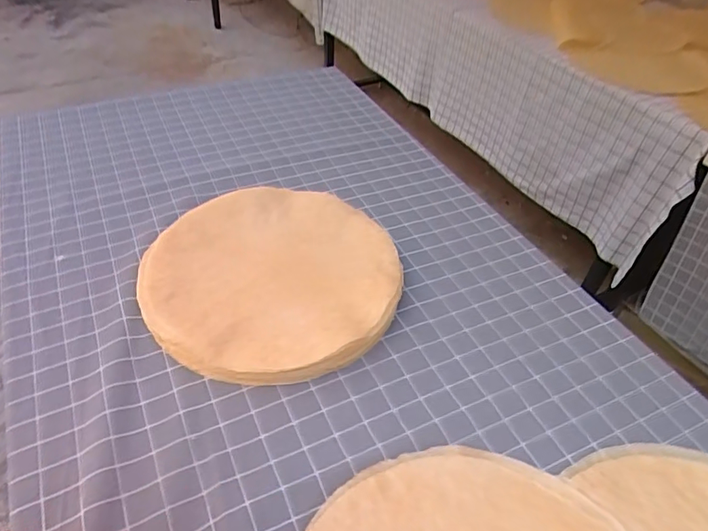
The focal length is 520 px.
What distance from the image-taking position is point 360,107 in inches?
47.64

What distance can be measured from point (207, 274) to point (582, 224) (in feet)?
4.275

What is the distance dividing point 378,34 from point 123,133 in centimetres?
155.8

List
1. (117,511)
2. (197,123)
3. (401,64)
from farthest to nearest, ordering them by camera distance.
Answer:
(401,64) > (197,123) > (117,511)

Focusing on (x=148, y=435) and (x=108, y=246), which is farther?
(x=108, y=246)

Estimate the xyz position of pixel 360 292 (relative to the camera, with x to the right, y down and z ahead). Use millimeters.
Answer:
(9, 38, 733)

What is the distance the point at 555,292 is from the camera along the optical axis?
0.813 m

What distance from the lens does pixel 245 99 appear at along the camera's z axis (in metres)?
1.169

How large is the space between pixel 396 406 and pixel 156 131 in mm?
784

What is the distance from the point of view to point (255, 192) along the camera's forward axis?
2.759ft

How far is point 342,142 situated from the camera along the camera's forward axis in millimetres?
1077

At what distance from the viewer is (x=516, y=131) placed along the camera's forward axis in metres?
1.751

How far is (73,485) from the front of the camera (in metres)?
0.546

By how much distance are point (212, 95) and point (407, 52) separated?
3.871 feet

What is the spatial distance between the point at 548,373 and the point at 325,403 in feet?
0.998

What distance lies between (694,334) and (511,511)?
1.066m

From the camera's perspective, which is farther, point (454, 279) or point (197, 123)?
point (197, 123)

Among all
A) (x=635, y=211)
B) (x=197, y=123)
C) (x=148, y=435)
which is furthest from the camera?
(x=635, y=211)

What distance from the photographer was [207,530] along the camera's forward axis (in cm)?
51.9

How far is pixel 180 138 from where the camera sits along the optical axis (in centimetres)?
108.3

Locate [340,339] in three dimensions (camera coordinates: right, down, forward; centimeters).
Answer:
(-1.7, 9.5, 65.9)

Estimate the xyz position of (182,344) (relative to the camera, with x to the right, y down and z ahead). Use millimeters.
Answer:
(-209, 96, 630)

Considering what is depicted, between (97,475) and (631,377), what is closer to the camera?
(97,475)
